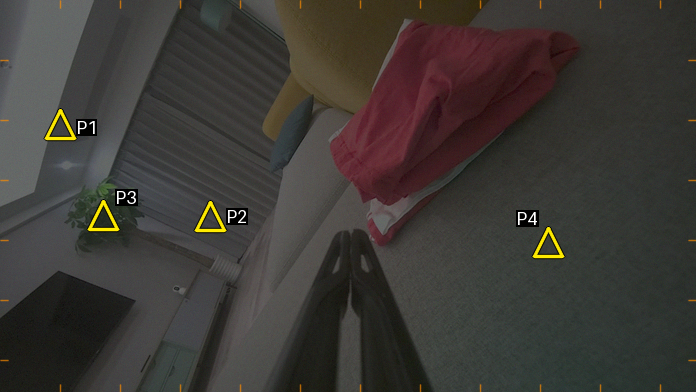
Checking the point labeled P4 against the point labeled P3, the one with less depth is the point labeled P4.
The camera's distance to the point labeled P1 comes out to 2.66 m.
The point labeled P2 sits 3.97 m from the camera.
